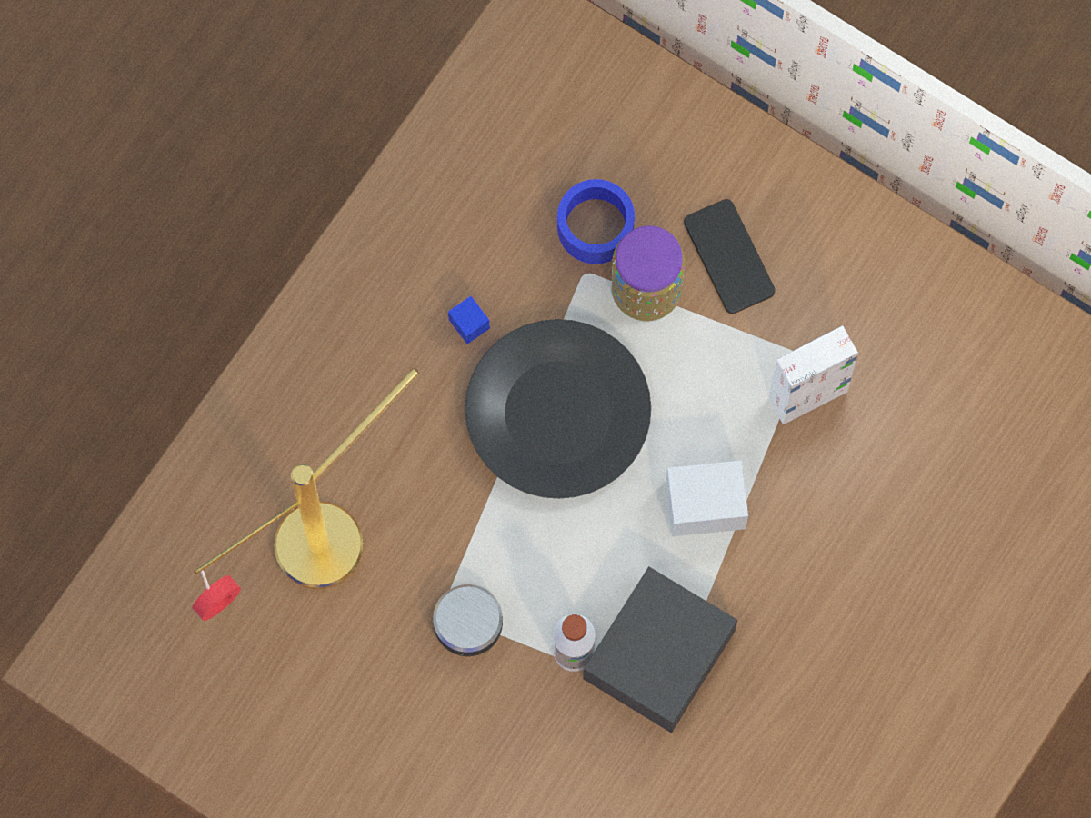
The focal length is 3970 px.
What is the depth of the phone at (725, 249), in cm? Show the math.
Real size ≈ 14.0 cm
Edge pixels: (705, 207), (752, 304)
Size in the image = √((752 - 705)² + (304 - 207)²) = 108 px
Depth = focal length · real size / size in the image = 3970 · 14.0 / 108 = 514.6 cm
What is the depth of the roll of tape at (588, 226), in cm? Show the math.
Real size ≈ 10.5 cm
Edge pixels: (570, 254), (616, 185)
Size in the image = √((616 - 570)² + (254 - 185)²) = 83 px
Depth = focal length · real size / size in the image = 3970 · 10.5 / 83 = 502.2 cm
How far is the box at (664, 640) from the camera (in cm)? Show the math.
Real size ≈ 15.8 cm
Edge pixels: (625, 704), (694, 594)
Size in the image = √((694 - 625)² + (704 - 594)²) = 130 px
Depth = focal length · real size / size in the image = 3970 · 15.8 / 130 = 482.5 cm
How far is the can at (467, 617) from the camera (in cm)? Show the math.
Real size ≈ 8.8 cm
Edge pixels: (467, 584), (467, 655)
Size in the image = 655 - 584 = 71 px
Depth = focal length · real size / size in the image = 3970 · 8.8 / 71 = 492.1 cm
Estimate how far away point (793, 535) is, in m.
4.916
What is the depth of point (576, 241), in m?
4.967
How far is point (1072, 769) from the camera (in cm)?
548.9
